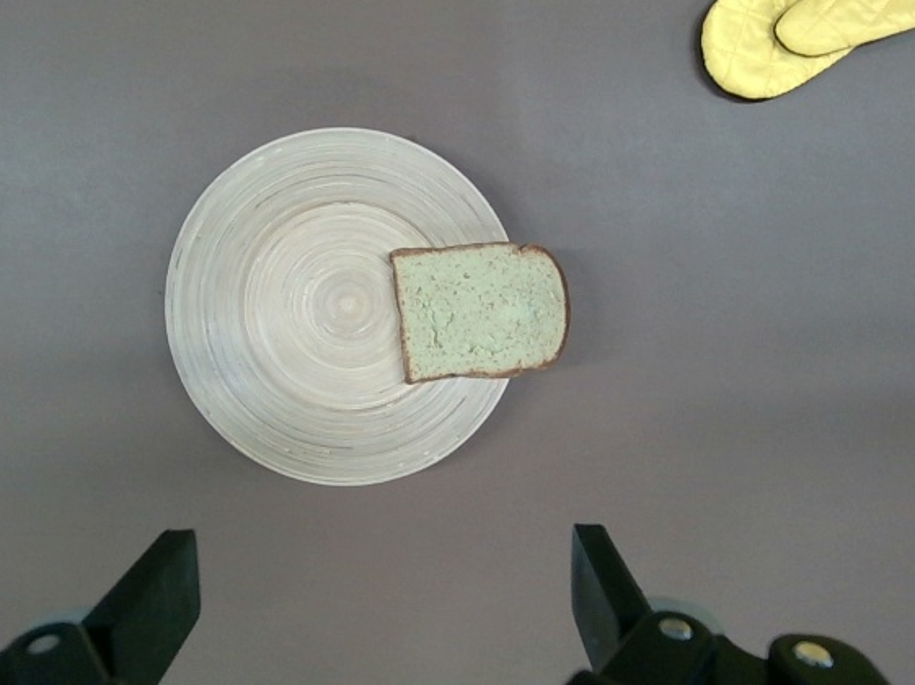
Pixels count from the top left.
<question>If you guide a person facing the camera toward the plate at pixel <279, 286> by clock directions, with 12 straight ahead, is it closer to 9 o'clock or 3 o'clock?</question>
<answer>3 o'clock</answer>
<question>If the left and right halves of the photo were swapped, would the part of the plate at pixel <279, 286> end up in the left half?</question>
<answer>no</answer>
